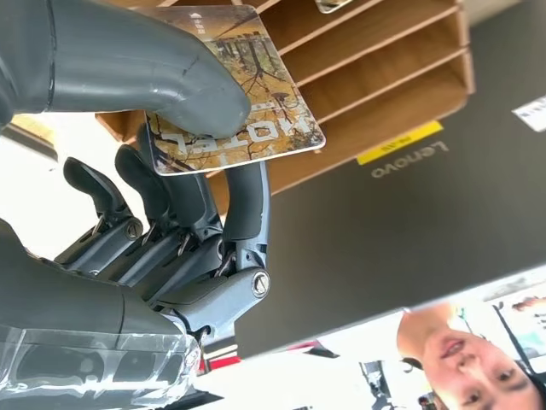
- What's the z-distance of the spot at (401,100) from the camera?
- 24.8 centimetres
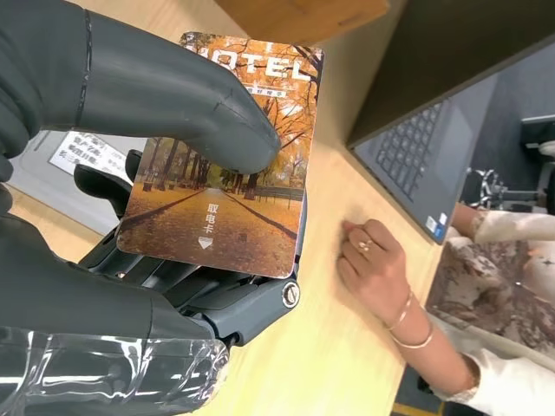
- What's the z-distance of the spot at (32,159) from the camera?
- 24.8 centimetres
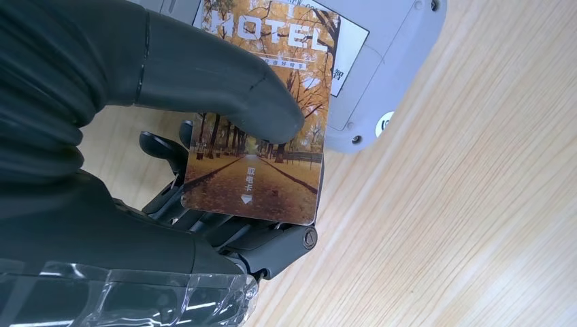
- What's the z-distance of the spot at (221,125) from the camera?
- 12.7 centimetres
